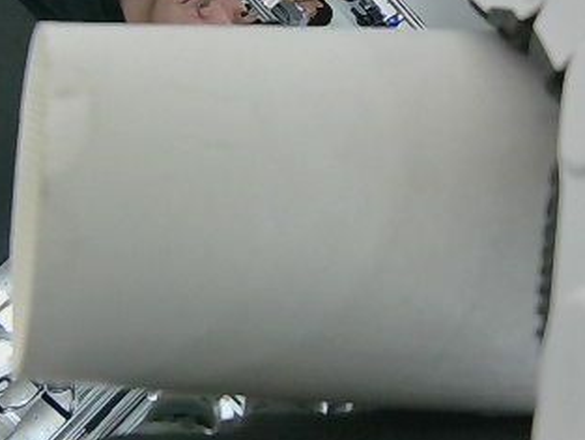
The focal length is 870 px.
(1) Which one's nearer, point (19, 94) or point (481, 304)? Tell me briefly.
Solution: Between point (481, 304) and point (19, 94), the nearer to the camera turns out to be point (481, 304).
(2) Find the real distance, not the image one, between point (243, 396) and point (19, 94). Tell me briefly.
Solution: The 3D distance between point (243, 396) and point (19, 94) comes to 56.7 centimeters.
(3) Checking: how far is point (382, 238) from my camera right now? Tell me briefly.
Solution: Seen from the camera, point (382, 238) lies at a depth of 10.6 centimeters.
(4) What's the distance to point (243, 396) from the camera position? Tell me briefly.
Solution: Point (243, 396) appears at a camera distance of 12.2 centimeters.
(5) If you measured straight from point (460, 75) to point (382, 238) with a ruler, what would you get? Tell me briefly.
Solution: Point (460, 75) and point (382, 238) are 2.5 centimeters apart.
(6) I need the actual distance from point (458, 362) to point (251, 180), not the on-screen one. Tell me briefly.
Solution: As the crow flies, point (458, 362) to point (251, 180) is 3.6 centimeters.
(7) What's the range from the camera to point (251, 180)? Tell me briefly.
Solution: The camera sees point (251, 180) at a depth of 10.5 centimeters.
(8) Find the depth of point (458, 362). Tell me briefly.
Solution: The camera sees point (458, 362) at a depth of 11.2 centimeters.
